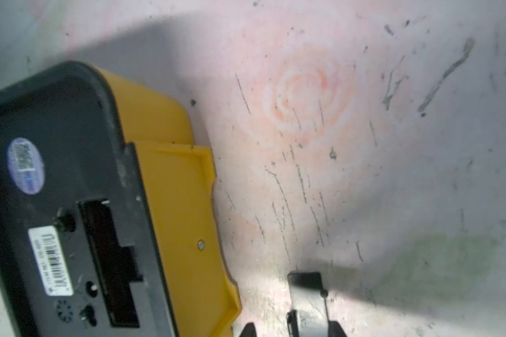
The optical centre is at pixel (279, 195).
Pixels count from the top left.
Position of the barcode label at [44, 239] w.r.t. the fingertips, camera axes x right, y down, z forward, in inches.
[-4.5, -1.4, 0.4]
the fingertips are the origin. camera axes are x right, y down, z forward. where is the round QR sticker, in inches?
[-4.6, -2.5, 0.3]
